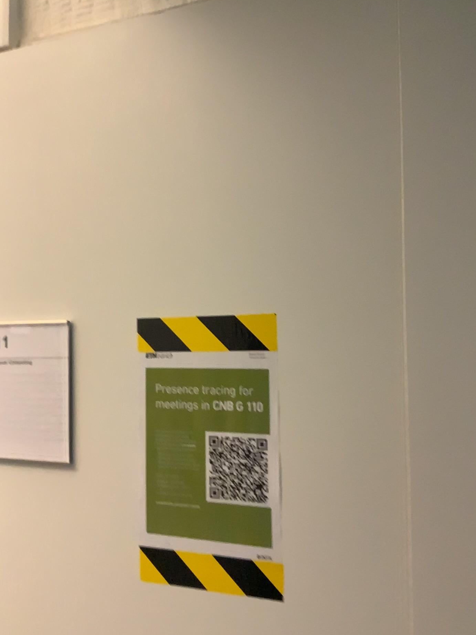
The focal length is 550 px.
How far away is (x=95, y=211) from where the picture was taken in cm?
83

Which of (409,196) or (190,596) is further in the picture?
(190,596)

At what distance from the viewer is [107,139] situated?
2.69ft

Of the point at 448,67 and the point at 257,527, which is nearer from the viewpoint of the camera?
the point at 448,67

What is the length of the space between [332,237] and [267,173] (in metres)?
0.13

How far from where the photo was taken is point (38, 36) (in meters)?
0.90

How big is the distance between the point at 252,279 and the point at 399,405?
246 mm

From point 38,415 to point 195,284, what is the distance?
327mm

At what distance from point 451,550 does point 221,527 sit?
0.95ft

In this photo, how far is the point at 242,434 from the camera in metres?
0.74

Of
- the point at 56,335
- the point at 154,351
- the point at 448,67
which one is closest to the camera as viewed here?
the point at 448,67

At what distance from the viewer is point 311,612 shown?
0.70 m

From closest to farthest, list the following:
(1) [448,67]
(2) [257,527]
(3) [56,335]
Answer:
(1) [448,67] → (2) [257,527] → (3) [56,335]

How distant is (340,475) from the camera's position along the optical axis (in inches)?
27.4

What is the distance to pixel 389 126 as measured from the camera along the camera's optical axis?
68cm

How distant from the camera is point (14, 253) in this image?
0.88 m

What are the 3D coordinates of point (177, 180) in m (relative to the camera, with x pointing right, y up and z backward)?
(-0.09, 0.19, -0.78)

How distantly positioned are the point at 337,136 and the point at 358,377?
0.30 metres

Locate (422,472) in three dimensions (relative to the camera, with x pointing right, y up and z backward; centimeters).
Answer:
(22, -18, -66)

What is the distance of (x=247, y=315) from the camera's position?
0.74m

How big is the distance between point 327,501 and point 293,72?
0.56 metres

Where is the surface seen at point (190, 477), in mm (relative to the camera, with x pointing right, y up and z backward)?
(-66, -222, -769)
